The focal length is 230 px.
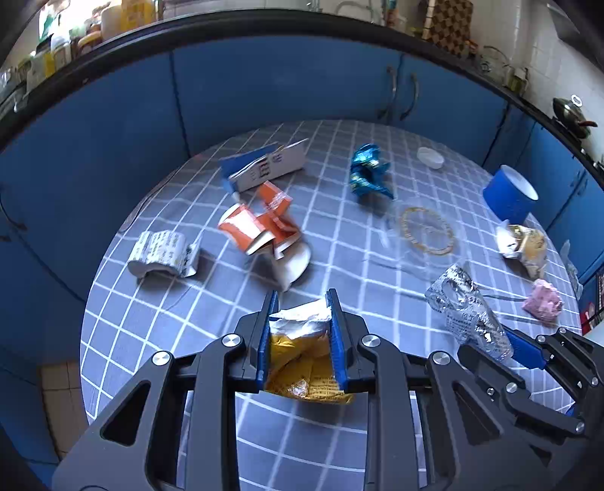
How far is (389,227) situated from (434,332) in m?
0.097

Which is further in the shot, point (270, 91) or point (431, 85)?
point (431, 85)

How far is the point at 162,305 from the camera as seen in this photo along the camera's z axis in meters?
0.137

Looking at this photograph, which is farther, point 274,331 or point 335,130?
point 335,130

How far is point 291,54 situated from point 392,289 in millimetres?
306

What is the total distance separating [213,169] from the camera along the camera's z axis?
0.234 metres

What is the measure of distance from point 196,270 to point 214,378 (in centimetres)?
10.9

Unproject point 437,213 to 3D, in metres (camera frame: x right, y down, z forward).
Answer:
(0.141, -0.030, 0.211)

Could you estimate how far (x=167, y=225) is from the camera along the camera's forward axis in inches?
7.13

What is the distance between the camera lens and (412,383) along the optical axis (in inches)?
2.44

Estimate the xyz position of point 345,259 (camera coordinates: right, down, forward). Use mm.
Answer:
(33, 12, 170)

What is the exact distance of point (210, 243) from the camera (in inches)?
6.78

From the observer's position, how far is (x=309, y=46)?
0.235m

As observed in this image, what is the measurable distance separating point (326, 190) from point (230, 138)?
0.527 ft

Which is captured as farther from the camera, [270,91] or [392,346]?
[270,91]

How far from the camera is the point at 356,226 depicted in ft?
0.626

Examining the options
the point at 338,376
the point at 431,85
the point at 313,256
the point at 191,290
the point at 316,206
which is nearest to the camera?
the point at 338,376

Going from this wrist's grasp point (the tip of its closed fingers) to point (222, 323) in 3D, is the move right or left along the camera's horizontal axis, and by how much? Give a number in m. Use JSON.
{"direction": "left", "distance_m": 0.049}

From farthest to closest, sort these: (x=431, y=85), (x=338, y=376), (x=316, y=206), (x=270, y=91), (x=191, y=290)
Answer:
(x=431, y=85), (x=270, y=91), (x=316, y=206), (x=191, y=290), (x=338, y=376)

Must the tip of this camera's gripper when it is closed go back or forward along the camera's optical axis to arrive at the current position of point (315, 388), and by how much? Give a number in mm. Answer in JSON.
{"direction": "back", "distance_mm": 43}

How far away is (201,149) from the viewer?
290mm

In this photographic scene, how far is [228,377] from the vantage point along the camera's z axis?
63 millimetres

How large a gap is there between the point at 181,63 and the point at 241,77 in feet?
0.273

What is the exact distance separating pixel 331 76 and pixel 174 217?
294 millimetres

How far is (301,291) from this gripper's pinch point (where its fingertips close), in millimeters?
22

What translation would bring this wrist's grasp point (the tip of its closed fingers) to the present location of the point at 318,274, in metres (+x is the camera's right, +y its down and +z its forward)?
(0.012, -0.013, 0.030)

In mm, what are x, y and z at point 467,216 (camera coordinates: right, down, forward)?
(189, -31, 215)
